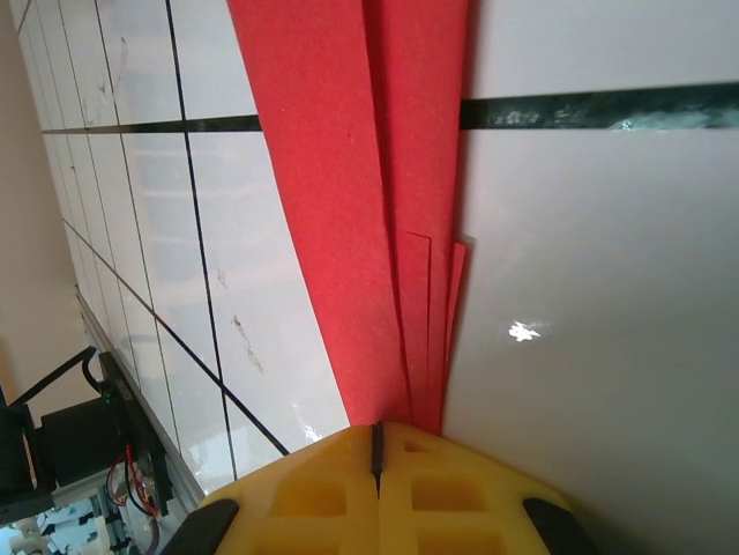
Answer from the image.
Input: For the fingertips to meet the red paper at x=304, y=49, what sideways, vertical and forward/back shift is required?
1) 1.4 cm to the left, then 7.3 cm down, then 2.5 cm forward
2) 1.4 cm to the left, then 7.3 cm up, then 2.5 cm forward
Output: 2
